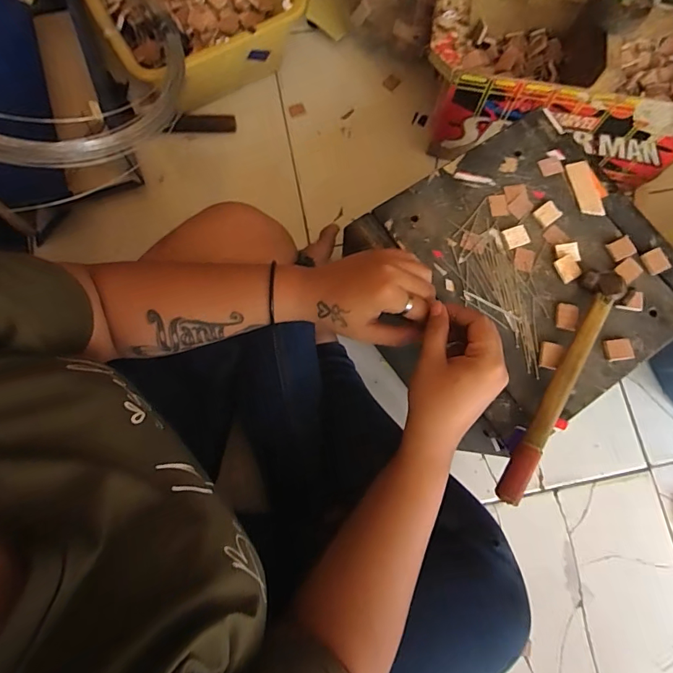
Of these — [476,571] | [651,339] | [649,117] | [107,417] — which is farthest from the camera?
[649,117]

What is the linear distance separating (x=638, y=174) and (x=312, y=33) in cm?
57.6

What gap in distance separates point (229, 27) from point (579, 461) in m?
0.803

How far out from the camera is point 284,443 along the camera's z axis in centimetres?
55.8

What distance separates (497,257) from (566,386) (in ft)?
0.470

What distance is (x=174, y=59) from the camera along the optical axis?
585 millimetres

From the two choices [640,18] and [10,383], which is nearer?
[10,383]

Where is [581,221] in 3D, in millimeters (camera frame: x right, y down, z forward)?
(257, -120, 462)

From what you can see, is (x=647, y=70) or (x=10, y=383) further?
(x=647, y=70)

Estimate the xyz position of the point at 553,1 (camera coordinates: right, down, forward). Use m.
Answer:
(0.294, -0.454, 0.596)

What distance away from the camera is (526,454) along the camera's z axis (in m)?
0.390

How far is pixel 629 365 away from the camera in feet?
1.409

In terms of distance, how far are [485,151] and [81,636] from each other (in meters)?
0.513

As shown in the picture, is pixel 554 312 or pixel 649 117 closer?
pixel 554 312

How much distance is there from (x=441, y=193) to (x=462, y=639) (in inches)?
16.64

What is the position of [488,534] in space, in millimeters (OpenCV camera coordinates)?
(142, 185, 411)

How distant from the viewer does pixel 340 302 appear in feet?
1.211

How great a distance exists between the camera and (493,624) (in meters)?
0.376

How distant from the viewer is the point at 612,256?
1.488 ft

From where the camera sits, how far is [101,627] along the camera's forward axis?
0.191 metres

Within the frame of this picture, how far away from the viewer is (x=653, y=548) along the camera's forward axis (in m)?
0.588

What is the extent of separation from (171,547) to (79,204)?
58.2 cm

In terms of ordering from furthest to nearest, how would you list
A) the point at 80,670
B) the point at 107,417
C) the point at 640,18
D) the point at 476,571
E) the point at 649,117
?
the point at 649,117 > the point at 640,18 > the point at 476,571 > the point at 107,417 > the point at 80,670
